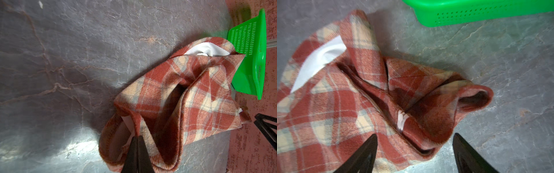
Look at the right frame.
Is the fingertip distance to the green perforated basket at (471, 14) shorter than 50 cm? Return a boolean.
True
